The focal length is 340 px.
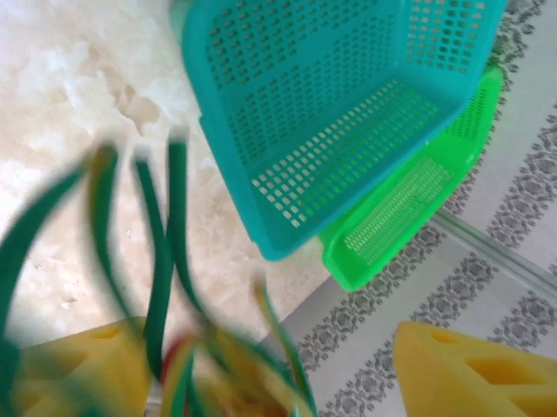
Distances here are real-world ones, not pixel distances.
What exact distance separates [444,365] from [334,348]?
762mm

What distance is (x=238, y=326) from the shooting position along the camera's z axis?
628 mm

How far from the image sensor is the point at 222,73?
306 mm

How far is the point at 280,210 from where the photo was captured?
0.38m

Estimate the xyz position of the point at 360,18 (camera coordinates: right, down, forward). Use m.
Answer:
(0.097, -0.213, 0.375)

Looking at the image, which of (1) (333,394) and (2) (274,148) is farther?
(1) (333,394)

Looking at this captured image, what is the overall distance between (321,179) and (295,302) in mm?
419

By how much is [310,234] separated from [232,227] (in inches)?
4.91

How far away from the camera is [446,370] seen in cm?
6.8

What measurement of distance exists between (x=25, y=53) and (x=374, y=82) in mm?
385

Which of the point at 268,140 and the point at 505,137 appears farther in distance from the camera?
the point at 505,137

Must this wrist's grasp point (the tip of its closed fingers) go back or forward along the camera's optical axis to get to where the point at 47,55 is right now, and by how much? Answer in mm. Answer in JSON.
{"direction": "forward", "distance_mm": 126}

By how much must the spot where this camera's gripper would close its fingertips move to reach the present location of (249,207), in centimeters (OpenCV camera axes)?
(-1.9, -3.8, 17.9)

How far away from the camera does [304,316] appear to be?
0.82m

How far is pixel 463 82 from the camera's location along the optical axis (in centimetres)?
42.3

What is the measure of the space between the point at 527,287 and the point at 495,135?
37.1 centimetres

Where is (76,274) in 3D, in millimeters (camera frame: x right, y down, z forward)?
(-192, 61, 332)

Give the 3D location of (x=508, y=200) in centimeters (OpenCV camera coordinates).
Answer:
(46.8, -2.2, 67.2)

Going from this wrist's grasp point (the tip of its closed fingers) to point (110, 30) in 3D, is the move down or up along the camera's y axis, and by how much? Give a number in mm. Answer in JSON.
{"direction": "up", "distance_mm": 160}

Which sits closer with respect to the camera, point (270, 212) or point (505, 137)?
point (270, 212)

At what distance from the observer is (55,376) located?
68mm

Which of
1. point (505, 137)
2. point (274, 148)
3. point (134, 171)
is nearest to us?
point (134, 171)

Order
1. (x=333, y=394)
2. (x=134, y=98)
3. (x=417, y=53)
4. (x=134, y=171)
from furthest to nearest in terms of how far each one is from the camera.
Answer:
1. (x=333, y=394)
2. (x=417, y=53)
3. (x=134, y=171)
4. (x=134, y=98)

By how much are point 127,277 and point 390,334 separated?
0.60 m

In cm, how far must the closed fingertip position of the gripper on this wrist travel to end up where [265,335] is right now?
68.2

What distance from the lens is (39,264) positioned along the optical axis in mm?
301

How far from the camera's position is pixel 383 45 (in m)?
0.43
